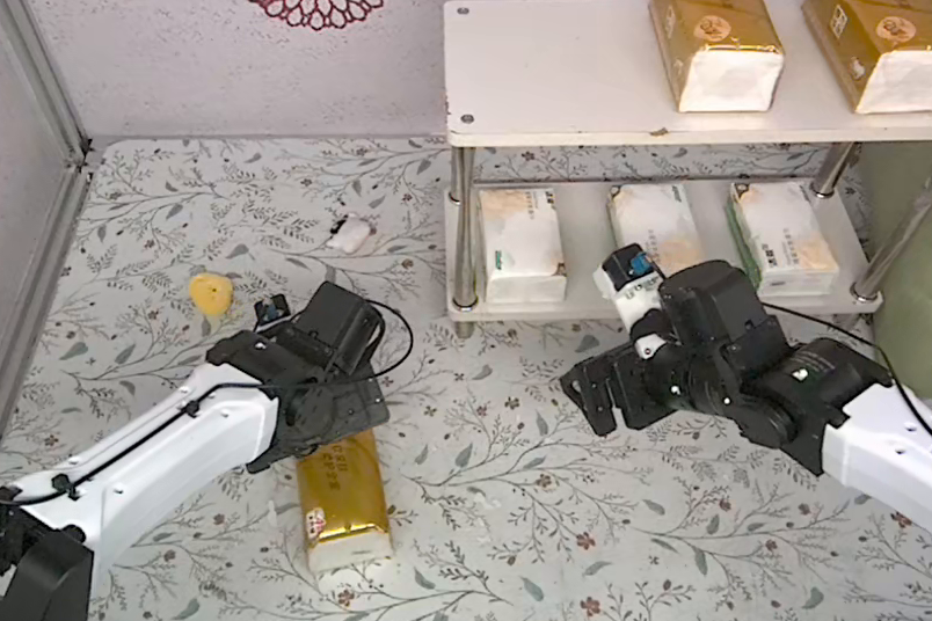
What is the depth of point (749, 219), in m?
1.013
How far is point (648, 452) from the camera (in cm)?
94.3
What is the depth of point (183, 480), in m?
0.534
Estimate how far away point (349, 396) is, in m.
0.801
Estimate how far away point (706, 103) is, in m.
0.764
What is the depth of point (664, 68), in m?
0.821
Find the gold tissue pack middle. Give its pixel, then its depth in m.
(719, 34), 0.727 m
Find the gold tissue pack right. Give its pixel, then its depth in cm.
(892, 45), 72.1 cm
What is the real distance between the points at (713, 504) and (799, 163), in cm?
54.0
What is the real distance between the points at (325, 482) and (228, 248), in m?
0.395
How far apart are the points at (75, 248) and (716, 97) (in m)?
0.823
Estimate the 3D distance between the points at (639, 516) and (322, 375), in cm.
42.7
